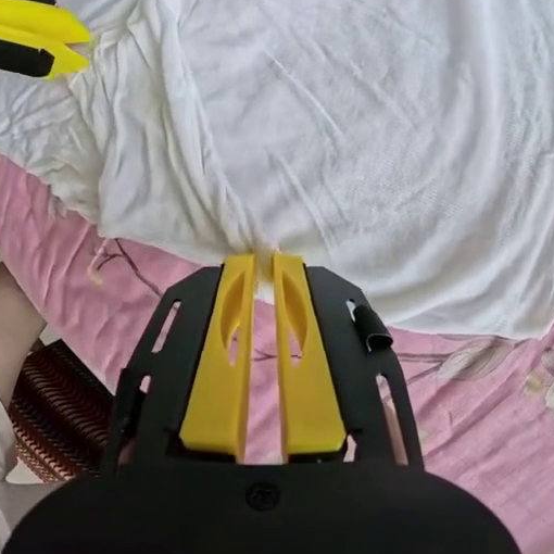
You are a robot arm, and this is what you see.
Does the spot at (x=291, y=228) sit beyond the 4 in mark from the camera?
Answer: yes
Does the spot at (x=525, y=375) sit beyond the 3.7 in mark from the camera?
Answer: yes
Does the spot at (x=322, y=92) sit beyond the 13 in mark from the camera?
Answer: no
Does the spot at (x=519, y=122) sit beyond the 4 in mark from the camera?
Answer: yes
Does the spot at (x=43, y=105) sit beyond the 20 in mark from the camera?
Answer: no
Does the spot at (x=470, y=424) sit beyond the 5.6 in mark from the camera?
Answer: yes
